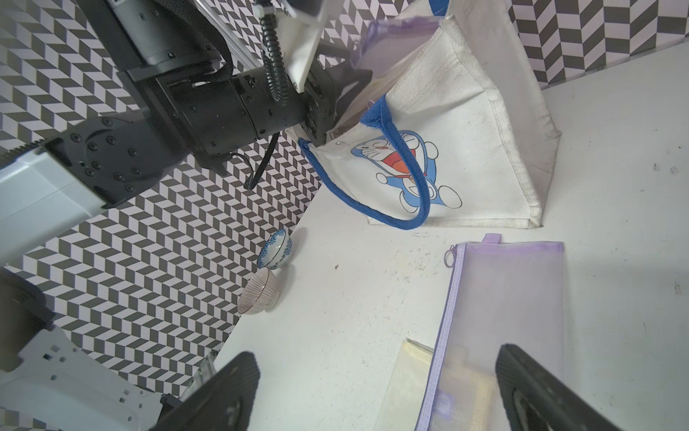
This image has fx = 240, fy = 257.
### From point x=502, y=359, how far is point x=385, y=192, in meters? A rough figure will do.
Best guess: 0.31 meters.

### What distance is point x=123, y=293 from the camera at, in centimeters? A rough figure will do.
54 centimeters or so.

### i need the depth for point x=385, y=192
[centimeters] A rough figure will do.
38 centimeters or so.

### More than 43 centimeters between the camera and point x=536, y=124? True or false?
False

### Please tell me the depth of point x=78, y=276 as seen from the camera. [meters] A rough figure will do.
Around 0.49 meters.

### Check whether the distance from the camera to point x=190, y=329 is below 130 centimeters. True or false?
True

